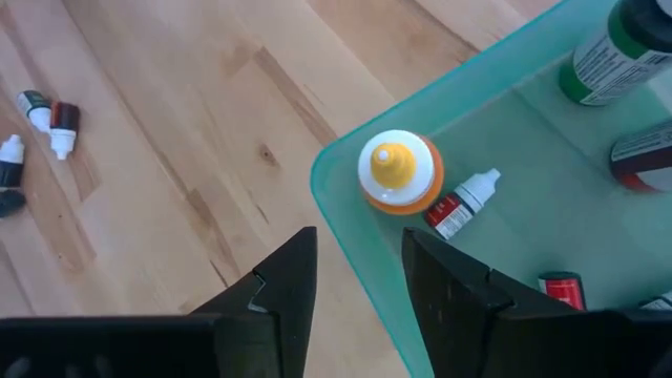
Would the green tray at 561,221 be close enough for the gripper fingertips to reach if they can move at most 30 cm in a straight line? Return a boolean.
true
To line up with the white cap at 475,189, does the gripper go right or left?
right
